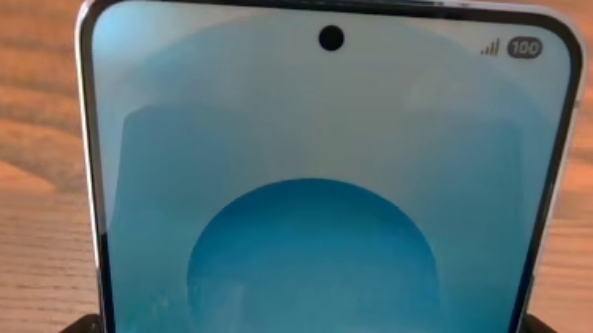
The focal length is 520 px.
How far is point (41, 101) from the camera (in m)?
0.166
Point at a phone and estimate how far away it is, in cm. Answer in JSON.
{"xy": [326, 128], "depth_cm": 7.5}
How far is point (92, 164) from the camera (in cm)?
7.8
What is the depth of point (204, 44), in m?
0.072
